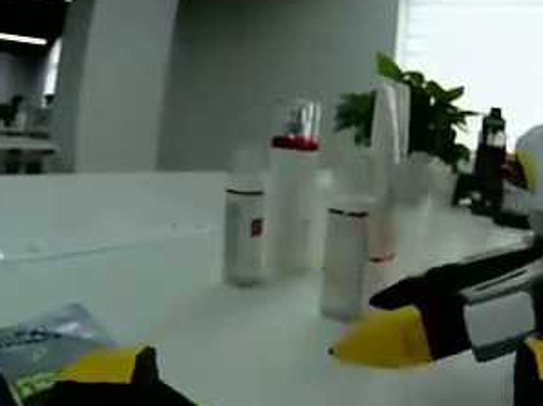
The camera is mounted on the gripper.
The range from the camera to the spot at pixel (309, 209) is 0.4 metres.
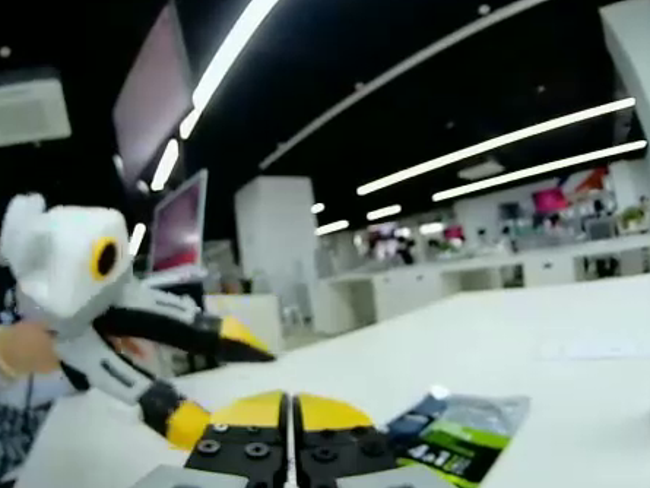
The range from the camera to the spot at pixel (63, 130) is 1.9 metres.
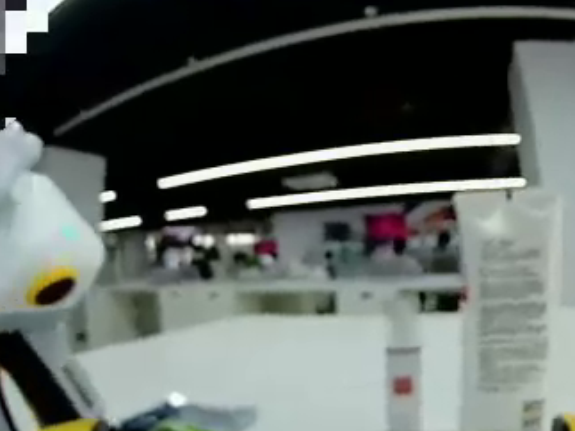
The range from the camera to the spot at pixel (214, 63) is 2.9 metres.
